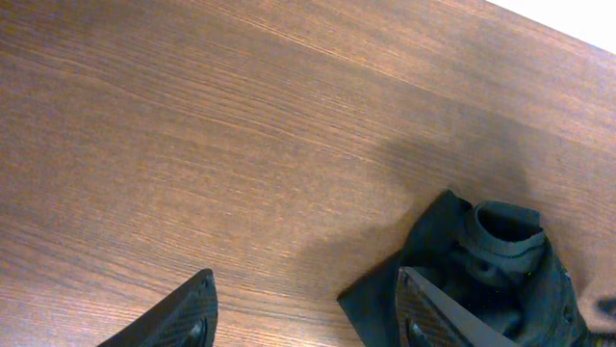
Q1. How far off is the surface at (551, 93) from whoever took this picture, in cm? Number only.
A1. 39.7

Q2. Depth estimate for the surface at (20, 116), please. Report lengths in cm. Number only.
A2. 26.2

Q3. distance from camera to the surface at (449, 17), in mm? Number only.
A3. 379

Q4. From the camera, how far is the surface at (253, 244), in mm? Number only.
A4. 289

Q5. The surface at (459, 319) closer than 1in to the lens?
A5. no

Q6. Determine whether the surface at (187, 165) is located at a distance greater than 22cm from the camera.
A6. yes

